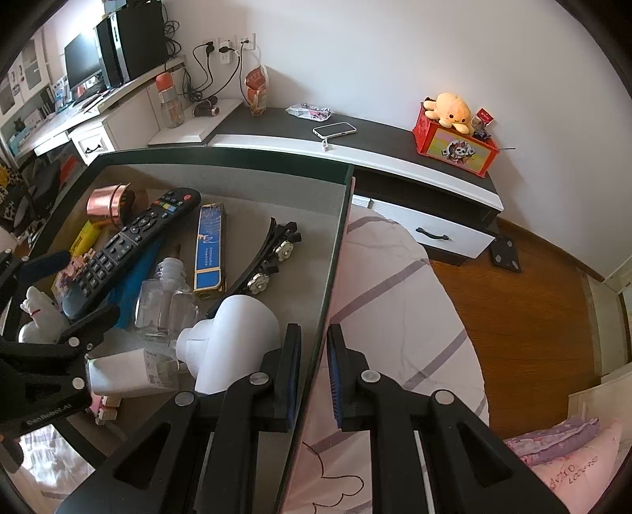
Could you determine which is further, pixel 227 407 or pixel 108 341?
pixel 108 341

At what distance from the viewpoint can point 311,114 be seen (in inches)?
33.64

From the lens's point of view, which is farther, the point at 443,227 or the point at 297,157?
the point at 443,227

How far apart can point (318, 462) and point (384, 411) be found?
0.304 feet

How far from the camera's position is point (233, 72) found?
767 millimetres

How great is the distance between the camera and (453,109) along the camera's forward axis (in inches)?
23.87

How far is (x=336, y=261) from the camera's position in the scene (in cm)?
12.3

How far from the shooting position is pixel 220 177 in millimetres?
186

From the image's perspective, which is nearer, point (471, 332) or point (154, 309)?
point (154, 309)

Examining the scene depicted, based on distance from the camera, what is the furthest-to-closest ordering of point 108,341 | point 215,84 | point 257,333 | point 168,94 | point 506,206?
1. point 506,206
2. point 215,84
3. point 168,94
4. point 108,341
5. point 257,333

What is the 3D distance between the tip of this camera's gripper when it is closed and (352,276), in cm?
6.2

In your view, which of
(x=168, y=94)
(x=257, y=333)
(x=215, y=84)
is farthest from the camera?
(x=215, y=84)

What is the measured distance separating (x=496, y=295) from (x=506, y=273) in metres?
0.199

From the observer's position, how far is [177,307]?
0.450 ft

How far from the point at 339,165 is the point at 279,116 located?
933 mm

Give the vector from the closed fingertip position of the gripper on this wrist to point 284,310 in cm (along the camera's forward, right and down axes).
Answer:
(3.0, -1.9, -1.0)

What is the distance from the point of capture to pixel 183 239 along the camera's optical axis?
0.598 feet

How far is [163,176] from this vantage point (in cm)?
19.3

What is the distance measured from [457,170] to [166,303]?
1013mm

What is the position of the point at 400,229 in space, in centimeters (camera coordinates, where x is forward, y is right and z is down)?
(21.1, 8.2, -3.8)

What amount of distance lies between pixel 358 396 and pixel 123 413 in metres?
0.163

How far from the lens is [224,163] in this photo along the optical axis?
173 mm

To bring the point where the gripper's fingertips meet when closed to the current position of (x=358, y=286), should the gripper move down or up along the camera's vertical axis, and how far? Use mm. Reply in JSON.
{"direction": "up", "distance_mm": 26}

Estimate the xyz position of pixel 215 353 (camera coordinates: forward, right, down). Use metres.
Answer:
(0.096, -0.042, 0.036)

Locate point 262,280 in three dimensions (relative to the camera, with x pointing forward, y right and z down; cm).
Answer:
(15.6, -3.1, 0.6)

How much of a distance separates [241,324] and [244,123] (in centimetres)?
100.0

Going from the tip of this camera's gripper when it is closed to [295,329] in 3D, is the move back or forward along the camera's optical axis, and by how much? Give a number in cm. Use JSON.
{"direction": "back", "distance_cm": 2.2}
